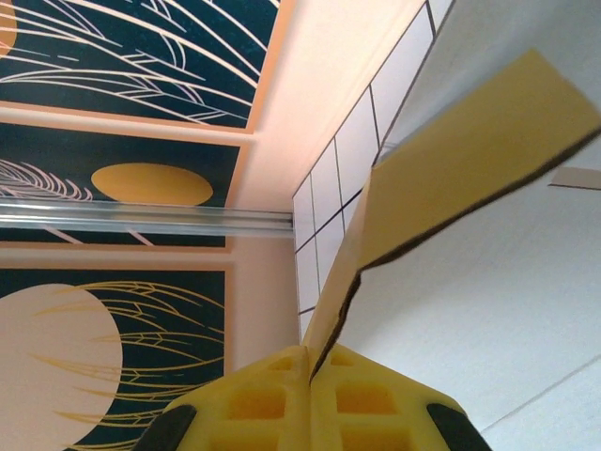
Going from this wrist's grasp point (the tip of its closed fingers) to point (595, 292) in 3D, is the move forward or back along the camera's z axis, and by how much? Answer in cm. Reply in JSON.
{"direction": "forward", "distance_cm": 7.0}

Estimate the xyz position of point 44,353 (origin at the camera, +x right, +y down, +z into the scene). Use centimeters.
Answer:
(-39.7, 19.3, 57.0)

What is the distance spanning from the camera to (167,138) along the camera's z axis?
0.460 meters

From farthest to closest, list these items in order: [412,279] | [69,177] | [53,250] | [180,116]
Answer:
1. [53,250]
2. [69,177]
3. [180,116]
4. [412,279]

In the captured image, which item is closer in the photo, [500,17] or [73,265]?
[500,17]

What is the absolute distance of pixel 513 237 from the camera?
8.13 inches

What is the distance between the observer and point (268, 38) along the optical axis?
32.1 centimetres

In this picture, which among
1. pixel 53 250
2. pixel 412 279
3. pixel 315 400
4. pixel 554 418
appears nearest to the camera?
pixel 315 400

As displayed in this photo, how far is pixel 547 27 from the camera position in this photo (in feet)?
0.623

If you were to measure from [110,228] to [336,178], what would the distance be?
1.374ft

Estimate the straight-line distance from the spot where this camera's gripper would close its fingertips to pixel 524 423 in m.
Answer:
0.169

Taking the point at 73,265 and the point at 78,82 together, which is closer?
the point at 78,82

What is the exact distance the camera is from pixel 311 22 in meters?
0.306

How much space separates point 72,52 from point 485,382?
0.411 m

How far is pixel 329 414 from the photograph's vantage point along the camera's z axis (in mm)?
61

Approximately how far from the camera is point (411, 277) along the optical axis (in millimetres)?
300

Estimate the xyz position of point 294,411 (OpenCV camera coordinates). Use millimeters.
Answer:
(-1, 30, 62)

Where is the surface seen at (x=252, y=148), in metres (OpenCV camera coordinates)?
(-0.064, -0.107, 0.494)

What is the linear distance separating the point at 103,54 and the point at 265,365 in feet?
1.158

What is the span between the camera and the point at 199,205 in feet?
2.185

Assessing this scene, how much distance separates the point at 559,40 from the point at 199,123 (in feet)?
1.164

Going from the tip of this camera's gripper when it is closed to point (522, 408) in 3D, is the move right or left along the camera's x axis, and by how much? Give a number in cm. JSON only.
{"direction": "right", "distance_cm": 11.7}

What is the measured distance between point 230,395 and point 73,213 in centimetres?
66.6

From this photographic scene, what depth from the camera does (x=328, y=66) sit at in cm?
35.7

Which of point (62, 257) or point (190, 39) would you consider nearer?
point (190, 39)

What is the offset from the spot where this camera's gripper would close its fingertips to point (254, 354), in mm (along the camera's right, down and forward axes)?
(-81, 185, 555)

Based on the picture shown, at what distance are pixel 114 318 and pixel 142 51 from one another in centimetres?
45.0
